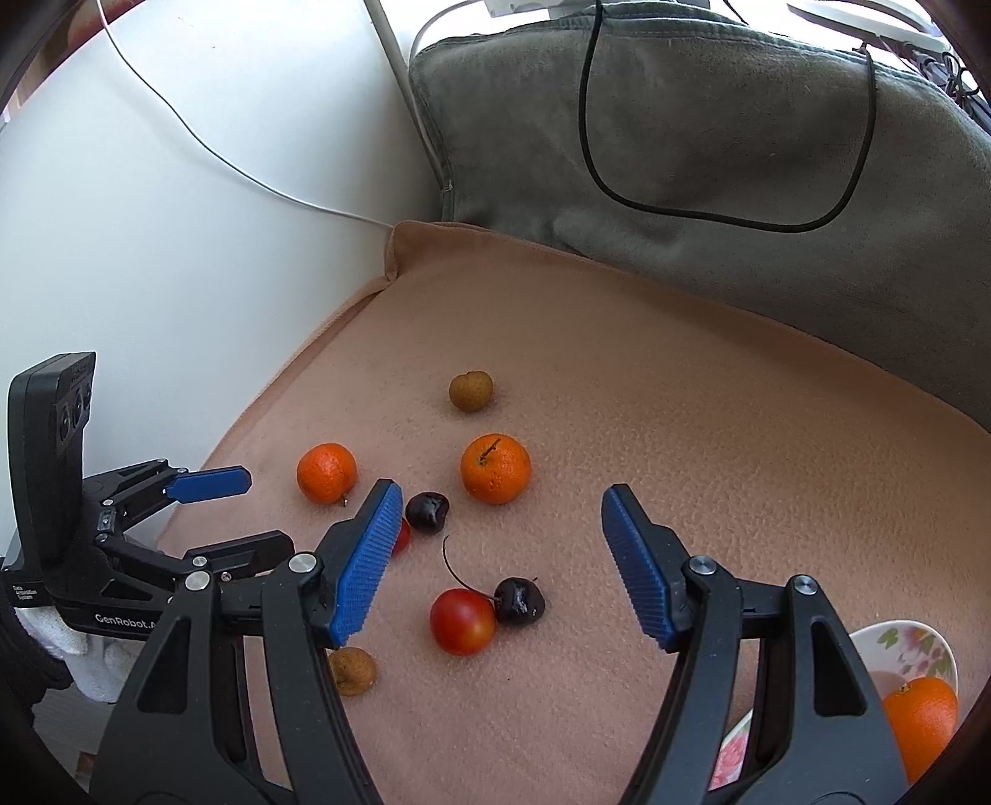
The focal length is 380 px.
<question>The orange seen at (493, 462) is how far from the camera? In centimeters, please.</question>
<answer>Around 19.0 centimeters</answer>
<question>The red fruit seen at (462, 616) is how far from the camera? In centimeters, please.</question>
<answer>Around 14.7 centimeters</answer>
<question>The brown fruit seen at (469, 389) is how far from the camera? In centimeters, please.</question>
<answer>Around 23.3 centimeters</answer>
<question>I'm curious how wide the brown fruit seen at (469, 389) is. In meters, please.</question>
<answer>Around 0.028 meters</answer>
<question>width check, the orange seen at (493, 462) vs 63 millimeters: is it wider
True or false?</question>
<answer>False</answer>
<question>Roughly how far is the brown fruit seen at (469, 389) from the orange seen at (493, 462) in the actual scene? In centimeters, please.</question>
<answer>Around 5.9 centimeters</answer>
